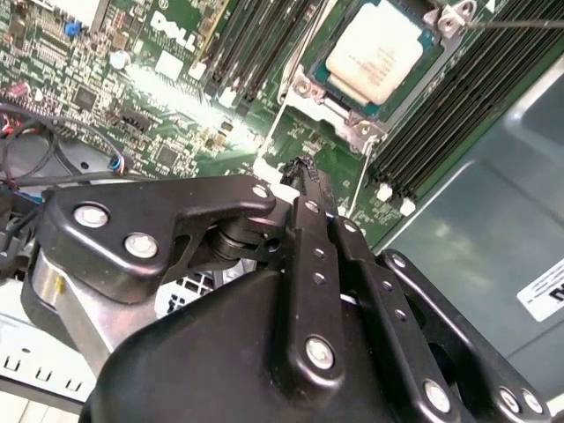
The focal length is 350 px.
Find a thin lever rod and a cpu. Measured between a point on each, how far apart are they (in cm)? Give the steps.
Thin lever rod: at (515, 25), depth ~ 18.5 cm
Cpu: at (374, 48), depth ~ 19.1 cm
Gap in the image plane ~ 7.5 cm
Depth gap = 19.1 - 18.5 = 0.6 cm
Total distance = sqrt(gap in the image plane**2 + depth gap**2) = sqrt(7.5**2 + 0.6**2) = 7.5 cm
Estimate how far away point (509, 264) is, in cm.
16.6
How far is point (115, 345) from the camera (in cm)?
6.3
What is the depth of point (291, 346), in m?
0.062
